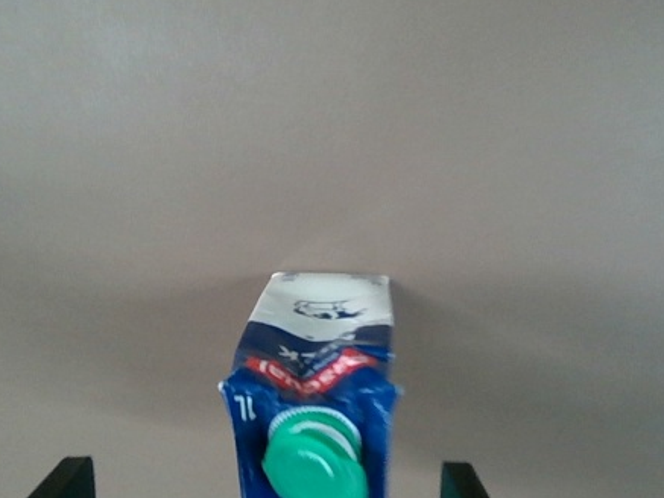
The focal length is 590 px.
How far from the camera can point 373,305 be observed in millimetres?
310

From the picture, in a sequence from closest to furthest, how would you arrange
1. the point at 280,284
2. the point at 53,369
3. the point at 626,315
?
the point at 280,284
the point at 626,315
the point at 53,369

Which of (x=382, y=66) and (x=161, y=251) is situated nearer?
(x=382, y=66)

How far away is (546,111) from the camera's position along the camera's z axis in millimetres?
355

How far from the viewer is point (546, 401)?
15.09 inches

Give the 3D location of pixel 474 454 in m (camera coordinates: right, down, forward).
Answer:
(0.095, 0.138, 0.392)

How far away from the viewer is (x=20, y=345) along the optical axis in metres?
0.397

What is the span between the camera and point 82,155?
373mm

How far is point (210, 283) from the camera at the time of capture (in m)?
0.382

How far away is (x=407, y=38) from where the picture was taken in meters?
0.352

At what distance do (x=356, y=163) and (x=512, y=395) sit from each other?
181 millimetres

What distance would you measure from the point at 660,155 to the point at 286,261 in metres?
0.234

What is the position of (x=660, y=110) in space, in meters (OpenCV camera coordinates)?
(0.193, -0.082, 0.351)

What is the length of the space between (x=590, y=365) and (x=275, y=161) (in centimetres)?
23.8

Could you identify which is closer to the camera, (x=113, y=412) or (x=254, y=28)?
(x=254, y=28)

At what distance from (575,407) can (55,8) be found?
415mm

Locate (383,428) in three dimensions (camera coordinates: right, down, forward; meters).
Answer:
(0.017, 0.060, 0.196)

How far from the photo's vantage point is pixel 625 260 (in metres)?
0.366

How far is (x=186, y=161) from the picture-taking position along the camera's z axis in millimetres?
371

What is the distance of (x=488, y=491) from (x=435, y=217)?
0.190m

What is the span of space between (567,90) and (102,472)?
0.399 m

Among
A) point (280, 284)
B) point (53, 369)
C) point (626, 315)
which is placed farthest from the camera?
point (53, 369)
